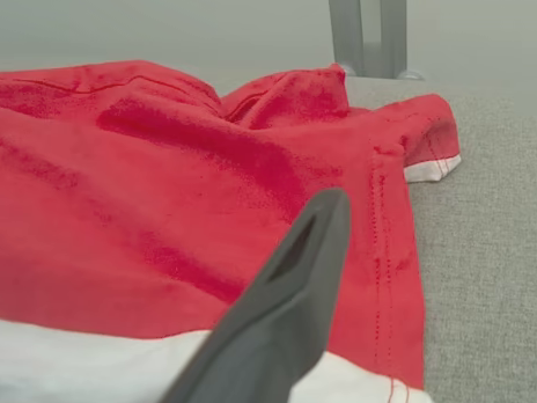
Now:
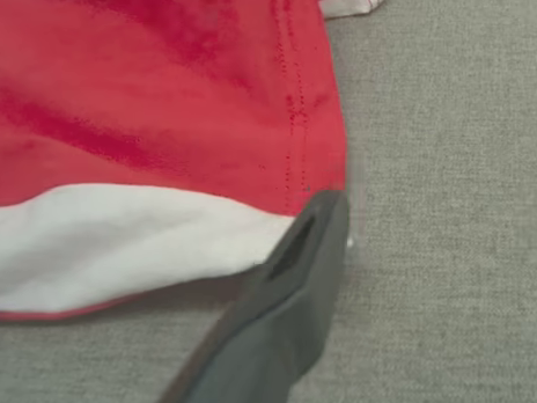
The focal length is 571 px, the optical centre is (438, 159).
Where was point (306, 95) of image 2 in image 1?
[391, 259]
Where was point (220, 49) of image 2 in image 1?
hidden
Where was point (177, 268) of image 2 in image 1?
out of view
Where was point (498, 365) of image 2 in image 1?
out of view
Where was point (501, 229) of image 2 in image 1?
out of view
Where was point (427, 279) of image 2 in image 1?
out of view
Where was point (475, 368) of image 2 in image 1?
out of view
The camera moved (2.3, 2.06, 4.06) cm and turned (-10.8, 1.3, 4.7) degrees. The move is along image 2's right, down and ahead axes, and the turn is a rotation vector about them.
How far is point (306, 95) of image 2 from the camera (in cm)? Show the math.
Match in image 1: (391, 259)
Lens distortion: small
Without the rotation = (391, 259) rotated by (10.8, -1.3, -4.7) degrees = (383, 155)
Parallax in x = 383 - 306 = 77 px
Pixels from centre = 383 - 438 = -55 px
Depth = (focal length * move right - pixels from centre * move ahead) / parallax = (571 * 2.3 - (-55) * 4.06) / 77 = (1313.3 - (-223.3)) / 77 = 1536.6 / 77 = 20.0 cm
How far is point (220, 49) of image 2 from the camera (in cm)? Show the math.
Match in image 1: hidden, so can't triangulate
Depth by eye ~ 20.7 cm
